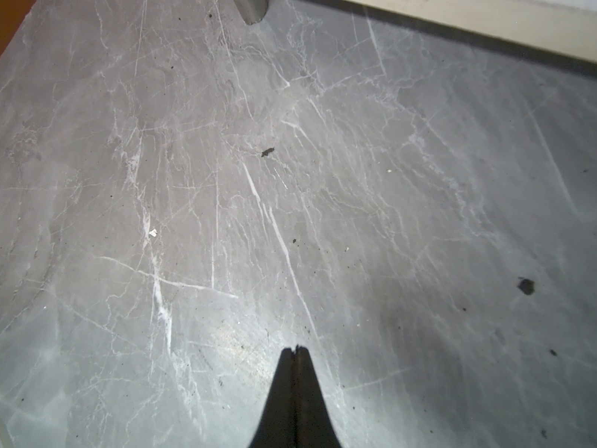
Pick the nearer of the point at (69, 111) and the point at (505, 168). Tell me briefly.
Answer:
The point at (505, 168) sits closer.
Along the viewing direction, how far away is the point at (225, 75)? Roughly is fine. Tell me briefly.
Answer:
Estimated at 0.21 m.
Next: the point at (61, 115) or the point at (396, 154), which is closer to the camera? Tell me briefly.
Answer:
The point at (396, 154) is nearer the lens.
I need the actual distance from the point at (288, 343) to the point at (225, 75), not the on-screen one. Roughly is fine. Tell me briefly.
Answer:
0.20 m
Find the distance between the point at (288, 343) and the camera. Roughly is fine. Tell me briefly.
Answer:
Somewhere near 0.16 m.
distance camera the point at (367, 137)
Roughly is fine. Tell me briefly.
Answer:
Looks like 0.16 m.
